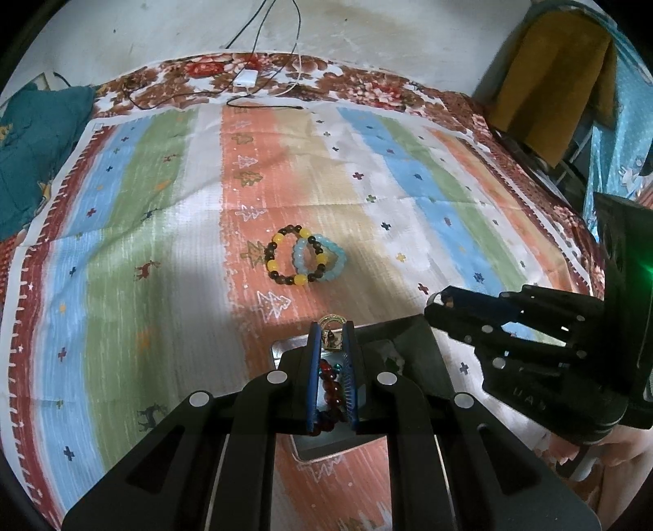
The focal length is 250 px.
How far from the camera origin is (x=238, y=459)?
44 millimetres

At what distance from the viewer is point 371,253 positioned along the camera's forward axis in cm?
33.3

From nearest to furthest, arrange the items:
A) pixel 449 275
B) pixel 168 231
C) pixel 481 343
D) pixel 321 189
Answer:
pixel 481 343 → pixel 168 231 → pixel 449 275 → pixel 321 189

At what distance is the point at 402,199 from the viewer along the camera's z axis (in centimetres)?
41.6

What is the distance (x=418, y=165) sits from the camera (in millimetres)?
512

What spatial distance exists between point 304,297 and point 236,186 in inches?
7.61

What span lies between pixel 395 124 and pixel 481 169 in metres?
0.33

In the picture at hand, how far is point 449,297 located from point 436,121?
953 mm

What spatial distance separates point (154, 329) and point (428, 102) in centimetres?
115.5

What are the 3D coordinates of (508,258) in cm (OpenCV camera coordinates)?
(37.1, -2.4, 42.9)

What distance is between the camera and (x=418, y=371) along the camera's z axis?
221 mm

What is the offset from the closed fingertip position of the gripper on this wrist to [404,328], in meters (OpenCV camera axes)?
(0.072, 0.022, 0.101)

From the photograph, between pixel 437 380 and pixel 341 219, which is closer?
pixel 437 380

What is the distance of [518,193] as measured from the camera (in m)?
0.69

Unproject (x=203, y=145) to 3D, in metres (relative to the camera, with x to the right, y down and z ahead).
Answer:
(-0.235, -0.229, 0.379)

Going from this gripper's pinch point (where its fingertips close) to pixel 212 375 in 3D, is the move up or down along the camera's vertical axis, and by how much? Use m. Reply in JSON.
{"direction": "down", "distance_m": 0.062}

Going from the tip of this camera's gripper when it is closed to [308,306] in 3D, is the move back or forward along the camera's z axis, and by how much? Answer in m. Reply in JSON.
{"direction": "forward", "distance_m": 0.136}

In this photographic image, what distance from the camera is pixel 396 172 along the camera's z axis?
1.502ft

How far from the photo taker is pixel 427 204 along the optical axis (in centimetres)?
42.7

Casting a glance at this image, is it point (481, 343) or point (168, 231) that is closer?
point (481, 343)

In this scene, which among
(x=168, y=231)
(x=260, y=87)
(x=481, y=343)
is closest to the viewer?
(x=481, y=343)

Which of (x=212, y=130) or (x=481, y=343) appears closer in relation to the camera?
(x=481, y=343)

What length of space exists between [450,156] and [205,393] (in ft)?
2.62

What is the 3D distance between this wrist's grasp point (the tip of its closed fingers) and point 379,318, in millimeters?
163

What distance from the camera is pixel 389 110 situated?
0.72 m

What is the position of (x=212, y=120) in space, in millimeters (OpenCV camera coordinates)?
(-258, -326, 432)

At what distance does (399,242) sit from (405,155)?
307 millimetres
